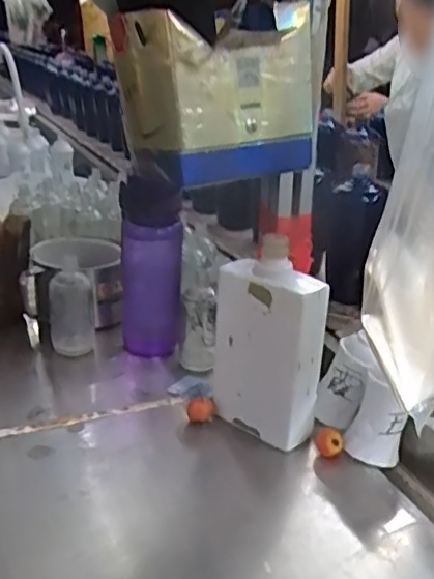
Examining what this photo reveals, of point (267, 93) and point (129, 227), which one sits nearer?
point (267, 93)

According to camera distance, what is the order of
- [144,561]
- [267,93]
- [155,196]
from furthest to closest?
1. [155,196]
2. [267,93]
3. [144,561]

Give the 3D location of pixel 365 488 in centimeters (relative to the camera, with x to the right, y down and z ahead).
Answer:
(14.2, 19.0, 60.0)

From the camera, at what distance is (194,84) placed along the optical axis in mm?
532

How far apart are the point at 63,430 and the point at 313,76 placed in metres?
0.42

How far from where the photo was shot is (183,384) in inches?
29.35

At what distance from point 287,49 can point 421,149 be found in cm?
18.9

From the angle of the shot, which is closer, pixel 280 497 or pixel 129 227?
pixel 280 497

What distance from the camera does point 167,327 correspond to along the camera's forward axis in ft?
2.73

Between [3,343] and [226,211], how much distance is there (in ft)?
1.81

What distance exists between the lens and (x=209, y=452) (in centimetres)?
64.8

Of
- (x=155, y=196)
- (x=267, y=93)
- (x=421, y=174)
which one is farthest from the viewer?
(x=155, y=196)

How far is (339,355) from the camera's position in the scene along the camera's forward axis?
26.91 inches

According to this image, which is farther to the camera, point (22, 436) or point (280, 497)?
point (22, 436)

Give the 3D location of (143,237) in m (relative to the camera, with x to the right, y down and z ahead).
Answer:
(-0.086, -0.061, 0.761)

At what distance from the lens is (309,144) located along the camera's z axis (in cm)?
59.1

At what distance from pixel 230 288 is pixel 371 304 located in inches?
8.06

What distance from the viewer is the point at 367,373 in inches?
25.95

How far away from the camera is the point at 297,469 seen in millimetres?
627

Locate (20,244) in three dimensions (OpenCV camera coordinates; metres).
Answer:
(-0.258, -0.058, 0.851)

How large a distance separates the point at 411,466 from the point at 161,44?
482mm

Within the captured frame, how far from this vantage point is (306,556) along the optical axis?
50.6 centimetres

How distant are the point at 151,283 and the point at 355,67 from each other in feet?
5.91
